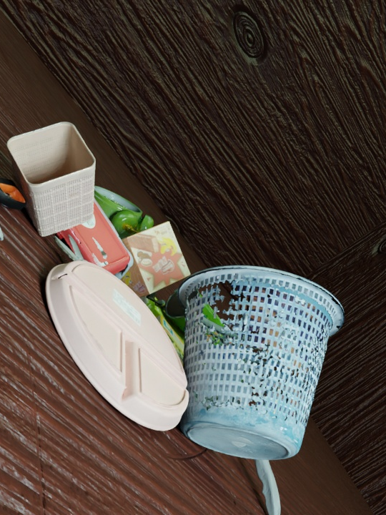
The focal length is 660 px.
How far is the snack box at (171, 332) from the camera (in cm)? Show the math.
Edge pixels: (143, 298), (183, 363)
Real span ≈ 13.7 cm
Apparent span = √((183 - 143)² + (363 - 298)²) = 76 px
Distance = focal length · real span / apparent span = 660 · 13.7 / 76 = 119.0 cm
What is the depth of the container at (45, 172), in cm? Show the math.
Edge pixels: (41, 127), (73, 227)
Real span ≈ 13.4 cm
Apparent span = √((73 - 41)² + (227 - 127)²) = 105 px
Distance = focal length · real span / apparent span = 660 · 13.4 / 105 = 84.2 cm
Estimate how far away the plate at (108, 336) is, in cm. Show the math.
Edge pixels: (58, 264), (178, 423)
Real span ≈ 23.0 cm
Apparent span = √((178 - 58)² + (423 - 264)²) = 199 px
Distance = focal length · real span / apparent span = 660 · 23.0 / 199 = 76.3 cm
